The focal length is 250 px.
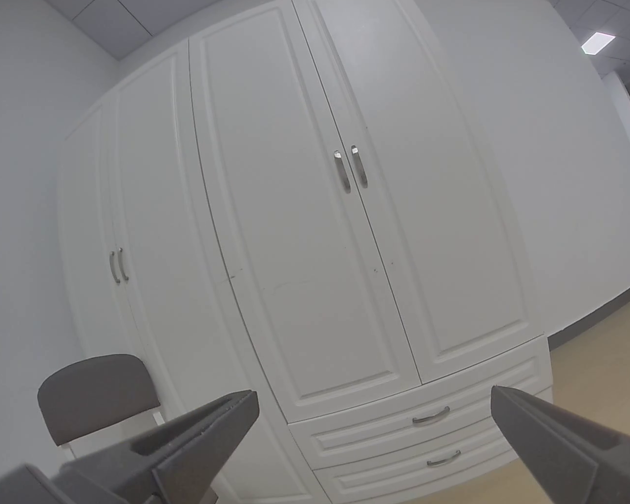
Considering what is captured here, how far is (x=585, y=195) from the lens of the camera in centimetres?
92.7

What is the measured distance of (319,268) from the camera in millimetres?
639

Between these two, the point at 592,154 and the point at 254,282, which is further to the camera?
the point at 592,154

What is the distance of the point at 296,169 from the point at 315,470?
0.877 m

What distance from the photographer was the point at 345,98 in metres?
0.641

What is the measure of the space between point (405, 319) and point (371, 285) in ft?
0.406

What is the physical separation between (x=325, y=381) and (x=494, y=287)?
20.53 inches

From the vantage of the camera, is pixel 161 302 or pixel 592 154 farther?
pixel 592 154

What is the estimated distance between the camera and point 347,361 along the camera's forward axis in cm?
61.9

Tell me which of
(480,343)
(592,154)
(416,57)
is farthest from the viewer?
(592,154)

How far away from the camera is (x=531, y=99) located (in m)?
1.006

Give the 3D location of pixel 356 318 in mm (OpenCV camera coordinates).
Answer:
(103, 167, 619)

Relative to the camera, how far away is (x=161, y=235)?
0.730 m

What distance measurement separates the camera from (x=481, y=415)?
53.4 centimetres

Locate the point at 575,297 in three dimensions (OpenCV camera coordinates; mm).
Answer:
(1432, 240, 930)

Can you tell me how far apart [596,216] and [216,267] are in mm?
1918

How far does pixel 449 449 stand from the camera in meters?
0.551

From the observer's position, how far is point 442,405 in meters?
0.558

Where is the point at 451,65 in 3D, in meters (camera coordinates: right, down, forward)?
(0.369, -0.559, 0.575)

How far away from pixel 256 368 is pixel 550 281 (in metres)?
1.452

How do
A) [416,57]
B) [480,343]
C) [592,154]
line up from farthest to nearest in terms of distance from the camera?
[592,154], [416,57], [480,343]

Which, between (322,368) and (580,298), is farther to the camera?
(580,298)

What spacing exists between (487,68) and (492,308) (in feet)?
4.698
